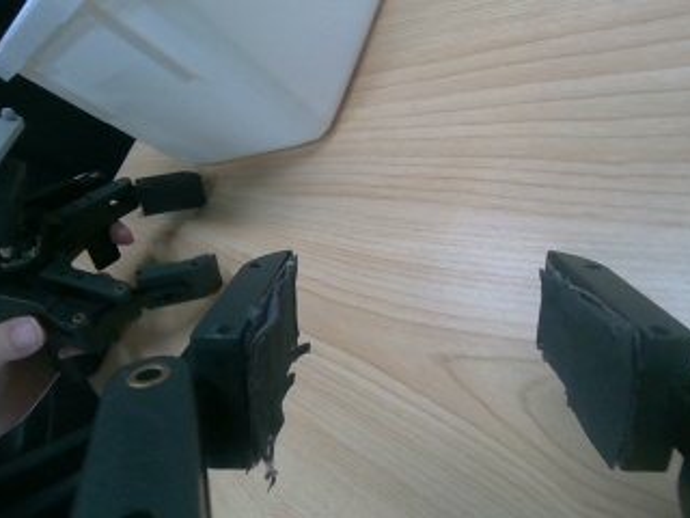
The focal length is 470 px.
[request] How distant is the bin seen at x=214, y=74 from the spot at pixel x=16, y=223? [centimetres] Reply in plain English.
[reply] Straight-line distance, the spot at pixel x=16, y=223 to the bin seen at x=214, y=74: 12.4 cm.
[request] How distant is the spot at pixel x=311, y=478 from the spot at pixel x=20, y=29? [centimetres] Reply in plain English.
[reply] Straight-line distance, the spot at pixel x=20, y=29 to the spot at pixel x=311, y=478: 22.7 cm.
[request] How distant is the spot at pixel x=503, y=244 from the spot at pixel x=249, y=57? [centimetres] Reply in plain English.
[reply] Straight-line distance, the spot at pixel x=249, y=57 to the spot at pixel x=503, y=244: 13.9 cm.
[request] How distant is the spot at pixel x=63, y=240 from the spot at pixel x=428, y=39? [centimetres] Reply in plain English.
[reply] Straight-line distance, the spot at pixel x=428, y=39 to the spot at pixel x=63, y=240: 22.6 cm.
